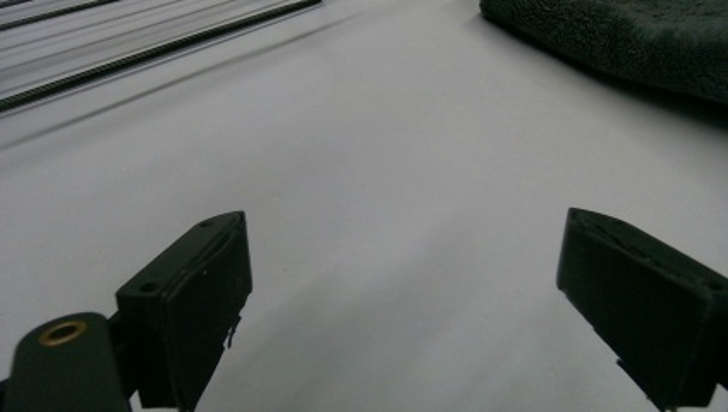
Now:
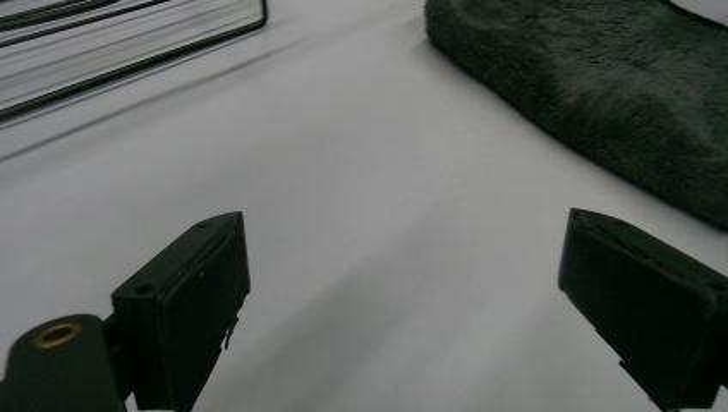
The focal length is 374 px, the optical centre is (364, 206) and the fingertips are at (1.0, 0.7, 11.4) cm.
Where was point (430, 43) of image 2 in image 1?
[484, 18]
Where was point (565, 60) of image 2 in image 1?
[635, 10]
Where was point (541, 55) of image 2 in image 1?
[609, 5]
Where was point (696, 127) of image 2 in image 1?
out of view
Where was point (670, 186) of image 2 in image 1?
out of view
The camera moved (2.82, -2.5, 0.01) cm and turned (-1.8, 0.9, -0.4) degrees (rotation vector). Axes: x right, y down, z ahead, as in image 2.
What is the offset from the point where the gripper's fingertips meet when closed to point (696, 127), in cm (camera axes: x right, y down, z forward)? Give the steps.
In image 1: out of view, so can't triangulate
Estimated depth ≈ 17.7 cm
Right of the camera ≈ 15.9 cm
Down from the camera ≈ -3.8 cm
Offset = (right, down, depth) − fingertips = (15.9, -3.8, 17.7) − (1.0, 0.7, 11.4) = (14.9, -4.5, 6.3) cm
Between the fingers? no
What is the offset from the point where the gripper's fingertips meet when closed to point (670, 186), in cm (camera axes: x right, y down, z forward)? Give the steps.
In image 1: out of view, so can't triangulate
Estimated depth ≈ 17.6 cm
Right of the camera ≈ 14.6 cm
Down from the camera ≈ -1.0 cm
Offset = (right, down, depth) − fingertips = (14.6, -1.0, 17.6) − (1.0, 0.7, 11.4) = (13.6, -1.7, 6.2) cm
Between the fingers? no
